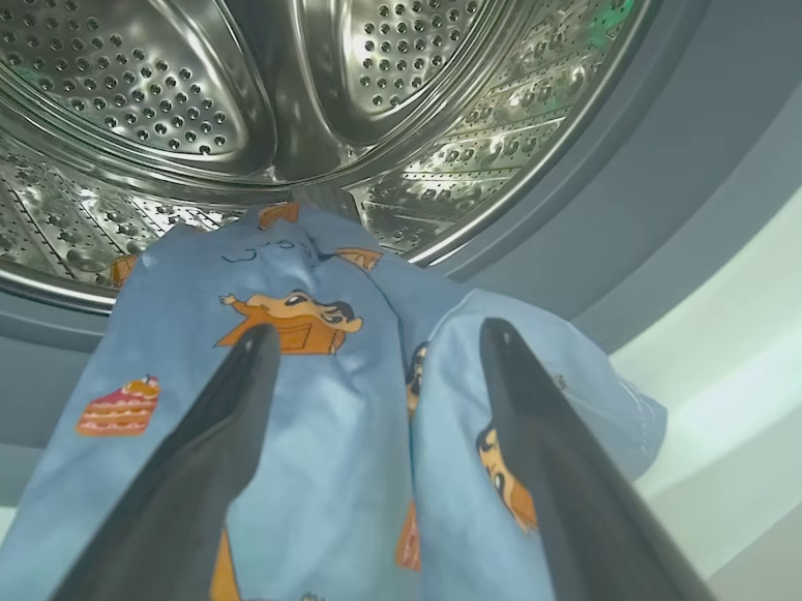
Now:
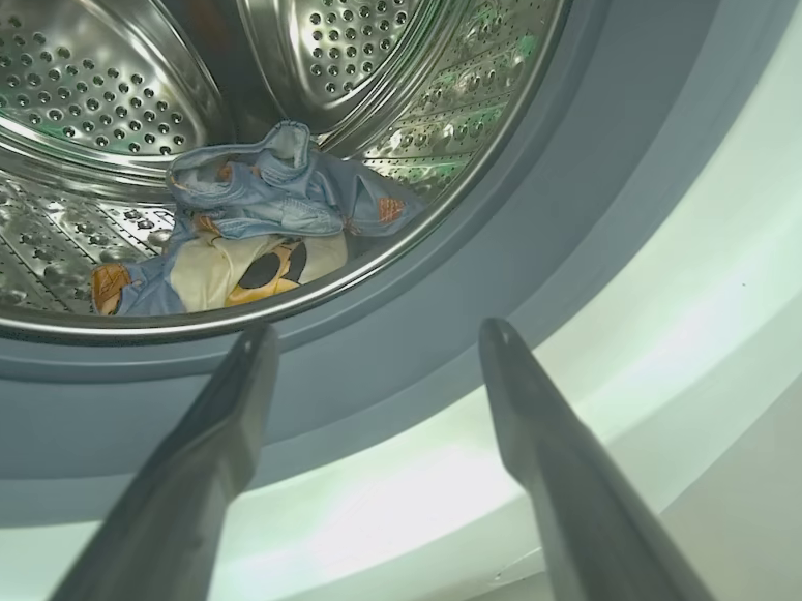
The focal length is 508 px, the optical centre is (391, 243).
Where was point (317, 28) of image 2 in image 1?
[369, 38]
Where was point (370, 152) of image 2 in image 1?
[413, 167]
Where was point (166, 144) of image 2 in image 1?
[206, 143]
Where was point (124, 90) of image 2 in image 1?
[171, 84]
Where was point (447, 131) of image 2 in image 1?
[495, 147]
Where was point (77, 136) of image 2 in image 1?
[118, 127]
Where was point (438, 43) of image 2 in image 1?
[492, 60]
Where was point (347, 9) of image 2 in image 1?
[401, 22]
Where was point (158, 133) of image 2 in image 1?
[200, 132]
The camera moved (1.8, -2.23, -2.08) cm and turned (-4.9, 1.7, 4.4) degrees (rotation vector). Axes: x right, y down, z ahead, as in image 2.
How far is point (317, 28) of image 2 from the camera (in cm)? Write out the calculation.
In image 1: (369, 38)
Lens distortion: small
Corrected for the turn = (369, 38) rotated by (4.9, -1.7, -4.4) degrees = (335, -12)
Shift in y = -12 - 28 = -40 px
Pixels from centre = -12 - 243 = -255 px
Depth = (focal length * move down - pixels from centre * move ahead) / shift = (508 * (-2.23) - (-255) * (-2.08)) / (-40) = (-1132.84 - 530.4) / (-40) = -1663.24 / (-40) = 41.6 cm
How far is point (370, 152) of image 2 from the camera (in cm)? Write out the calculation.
In image 1: (413, 167)
Lens distortion: small
Corrected for the turn = (413, 167) rotated by (4.9, -1.7, -4.4) degrees = (390, 121)
Shift in y = 121 - 152 = -31 px
Pixels from centre = 121 - 243 = -122 px
Depth = (focal length * move down - pixels from centre * move ahead) / shift = (508 * (-2.23) - (-122) * (-2.08)) / (-31) = (-1132.84 - 253.76) / (-31) = -1386.6 / (-31) = 44.7 cm
